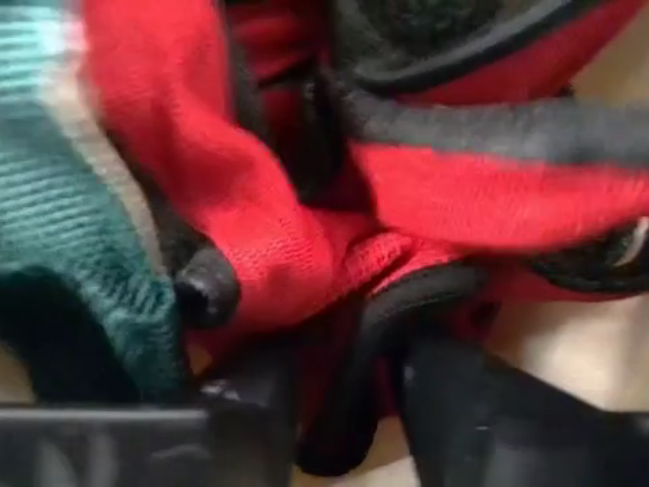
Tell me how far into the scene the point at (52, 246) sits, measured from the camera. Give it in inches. 2.8 inches
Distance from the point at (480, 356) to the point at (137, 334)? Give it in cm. 5.8 centimeters
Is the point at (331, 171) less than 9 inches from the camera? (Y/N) Y
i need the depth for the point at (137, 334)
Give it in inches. 2.9 inches
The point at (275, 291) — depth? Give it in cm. 7.7 centimeters
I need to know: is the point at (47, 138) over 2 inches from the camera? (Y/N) Y
